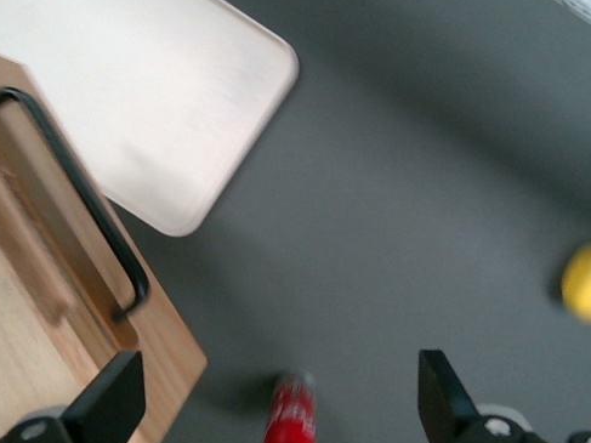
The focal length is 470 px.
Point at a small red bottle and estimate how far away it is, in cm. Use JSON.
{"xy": [290, 437], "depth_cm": 45.5}
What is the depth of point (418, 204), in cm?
56.8
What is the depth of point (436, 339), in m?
0.581
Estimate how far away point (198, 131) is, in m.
0.564
